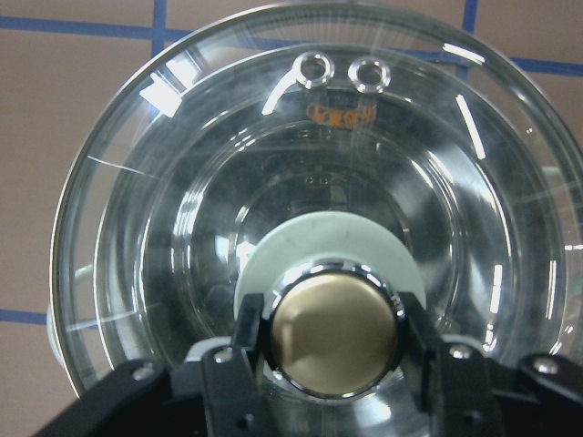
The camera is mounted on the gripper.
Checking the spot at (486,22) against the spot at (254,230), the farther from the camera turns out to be the spot at (486,22).
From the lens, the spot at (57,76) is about thirty-one centimetres away.
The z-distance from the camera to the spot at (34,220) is thirty-two centimetres.
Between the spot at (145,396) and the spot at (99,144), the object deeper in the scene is the spot at (99,144).
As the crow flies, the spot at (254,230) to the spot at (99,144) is seven centimetres.
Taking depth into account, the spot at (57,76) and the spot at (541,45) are thirty-five centimetres apart.
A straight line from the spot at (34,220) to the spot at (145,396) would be twenty-eight centimetres long.
